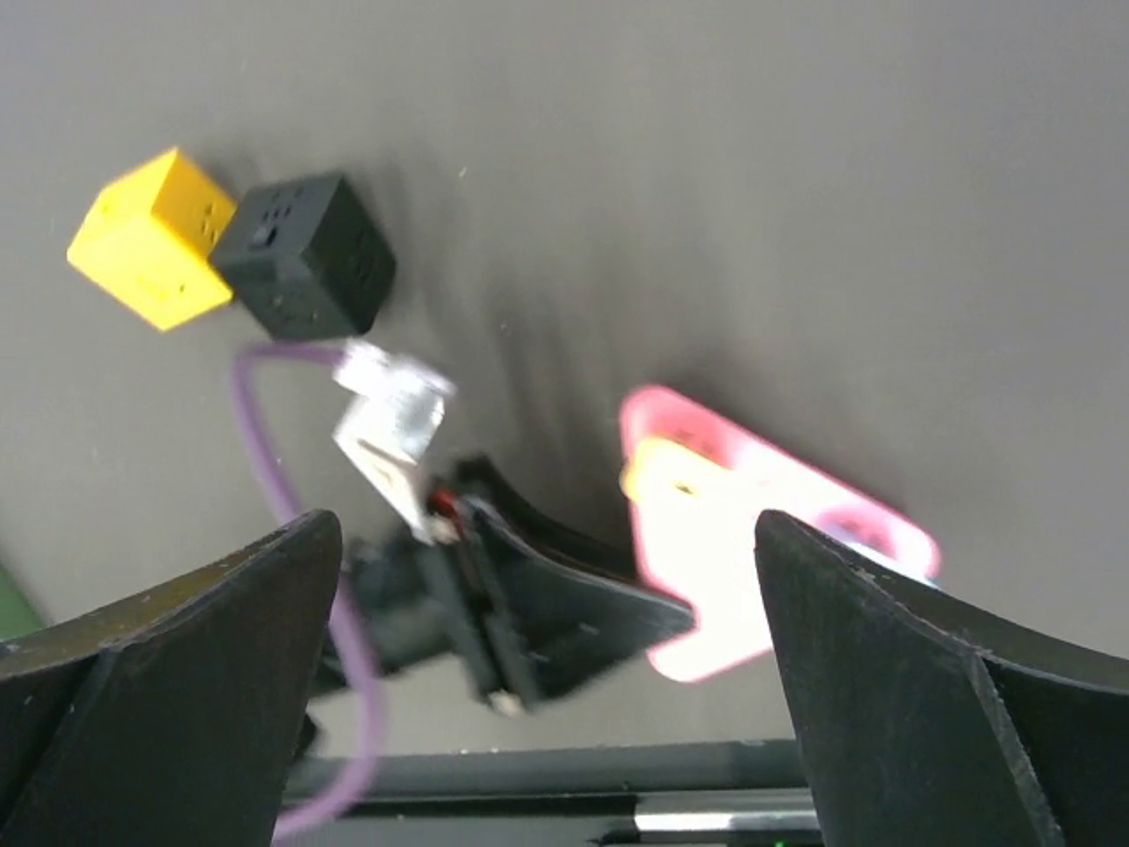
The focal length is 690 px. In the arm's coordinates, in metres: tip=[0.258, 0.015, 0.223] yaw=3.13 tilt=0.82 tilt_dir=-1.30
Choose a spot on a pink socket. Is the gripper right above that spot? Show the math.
Pink socket: pixel (692, 539)
Where the gripper would land: (649, 450)
Error right in the picture ~ 0.017 m
Error up in the picture ~ -0.039 m
Picture right, in the arm's axes = (cos(yaw), sin(yaw)) = (cos(3.13), sin(3.13)) = (-1.000, 0.012)
Picture up, in the arm's axes = (-sin(yaw), cos(yaw)) = (-0.012, -1.000)
Move = error right * picture right + error up * picture up = 0.017 * (-1.000, 0.012) + (-0.039) * (-0.012, -1.000) = (-0.017, 0.039) m
Target = tip + move = (0.258, 0.015) + (-0.017, 0.039) = (0.241, 0.054) m
Length of the move = sqrt((-0.017)**2 + 0.039**2) = 0.043 m
Lined up (within 0.02 m)? 0.043 >= 0.02, so no
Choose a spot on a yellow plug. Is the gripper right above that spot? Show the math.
Yellow plug: pixel (143, 242)
Where the gripper would land: (649, 450)
Error right in the picture ~ -0.253 m
Error up in the picture ~ 0.094 m
Picture right, in the arm's axes = (cos(yaw), sin(yaw)) = (cos(3.13), sin(3.13)) = (-1.000, 0.012)
Picture up, in the arm's axes = (-sin(yaw), cos(yaw)) = (-0.012, -1.000)
Move = error right * picture right + error up * picture up = -0.253 * (-1.000, 0.012) + 0.094 * (-0.012, -1.000) = (0.252, -0.097) m
Target = tip + move = (0.258, 0.015) + (0.252, -0.097) = (0.510, -0.082) m
Length of the move = sqrt(0.252**2 + (-0.097)**2) = 0.270 m
Lined up (within 0.02 m)? 0.270 >= 0.02, so no
